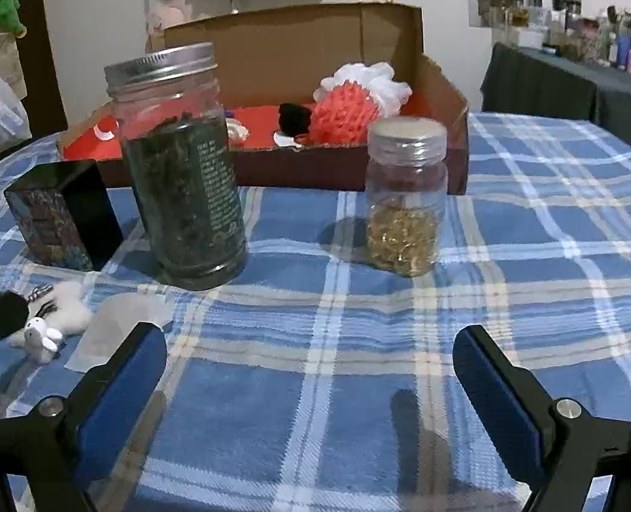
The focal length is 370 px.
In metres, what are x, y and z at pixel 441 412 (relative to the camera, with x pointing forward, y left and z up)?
(0.135, -0.050, -0.064)

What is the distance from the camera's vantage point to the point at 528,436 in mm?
65

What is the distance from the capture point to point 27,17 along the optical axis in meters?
1.000

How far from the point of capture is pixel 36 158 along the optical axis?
0.437m

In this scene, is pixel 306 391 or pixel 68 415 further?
pixel 306 391

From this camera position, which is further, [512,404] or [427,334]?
[427,334]

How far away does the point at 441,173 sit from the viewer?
17.9 cm

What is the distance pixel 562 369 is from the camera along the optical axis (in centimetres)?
14.0

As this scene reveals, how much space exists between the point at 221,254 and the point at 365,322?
0.280 feet

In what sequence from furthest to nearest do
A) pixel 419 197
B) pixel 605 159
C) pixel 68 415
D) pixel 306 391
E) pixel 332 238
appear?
pixel 605 159, pixel 332 238, pixel 419 197, pixel 306 391, pixel 68 415

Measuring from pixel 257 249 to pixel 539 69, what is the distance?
962mm

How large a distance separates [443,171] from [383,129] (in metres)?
0.038

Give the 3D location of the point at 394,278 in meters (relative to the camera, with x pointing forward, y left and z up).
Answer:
(0.201, -0.043, -0.013)

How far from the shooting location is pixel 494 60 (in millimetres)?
1082

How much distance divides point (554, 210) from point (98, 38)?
1.696 m

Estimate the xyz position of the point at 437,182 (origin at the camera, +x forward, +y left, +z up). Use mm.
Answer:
(179, -62, 36)

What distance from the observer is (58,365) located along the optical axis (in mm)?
158

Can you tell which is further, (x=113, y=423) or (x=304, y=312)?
(x=304, y=312)

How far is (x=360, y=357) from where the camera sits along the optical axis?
16.2cm

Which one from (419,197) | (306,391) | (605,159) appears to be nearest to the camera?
(306,391)

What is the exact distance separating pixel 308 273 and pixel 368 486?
0.406 feet

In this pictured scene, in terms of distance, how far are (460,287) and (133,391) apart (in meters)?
0.160

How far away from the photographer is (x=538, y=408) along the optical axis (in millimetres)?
69
